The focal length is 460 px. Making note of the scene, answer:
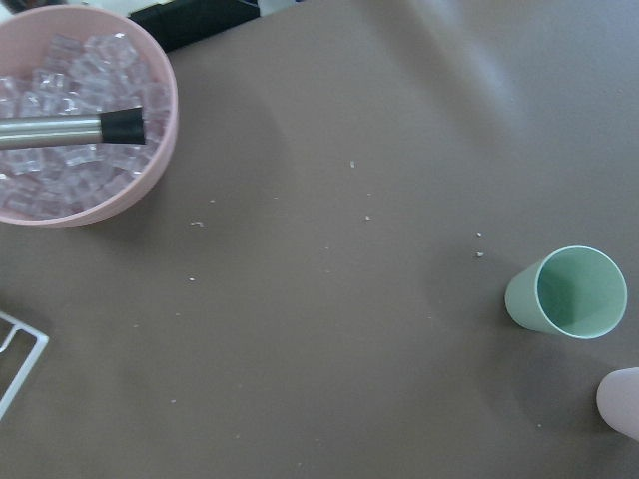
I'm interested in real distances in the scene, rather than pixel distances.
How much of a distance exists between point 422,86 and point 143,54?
0.294 m

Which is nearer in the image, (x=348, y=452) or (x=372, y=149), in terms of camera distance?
(x=348, y=452)

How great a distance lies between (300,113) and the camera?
0.511m

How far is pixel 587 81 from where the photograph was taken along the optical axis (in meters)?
0.523

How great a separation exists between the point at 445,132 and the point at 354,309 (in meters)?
0.219

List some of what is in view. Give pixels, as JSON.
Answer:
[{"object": "mint green cup", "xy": [566, 291]}]

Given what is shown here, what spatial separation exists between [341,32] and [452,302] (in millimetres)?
329

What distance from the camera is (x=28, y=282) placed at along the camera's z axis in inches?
18.34

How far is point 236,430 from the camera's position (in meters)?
0.435

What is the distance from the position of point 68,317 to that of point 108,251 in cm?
7.4

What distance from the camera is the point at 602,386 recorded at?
439 mm

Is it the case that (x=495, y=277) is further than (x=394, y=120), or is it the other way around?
(x=394, y=120)

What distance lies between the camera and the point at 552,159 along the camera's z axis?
0.500 meters

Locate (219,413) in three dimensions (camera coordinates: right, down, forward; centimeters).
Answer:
(-9.5, 16.2, 43.9)

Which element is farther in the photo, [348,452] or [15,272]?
[15,272]

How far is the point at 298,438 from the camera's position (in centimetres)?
43.4

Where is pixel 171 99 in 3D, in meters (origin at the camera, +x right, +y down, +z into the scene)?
(-0.135, -0.130, 0.423)

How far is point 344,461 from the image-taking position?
0.429 meters
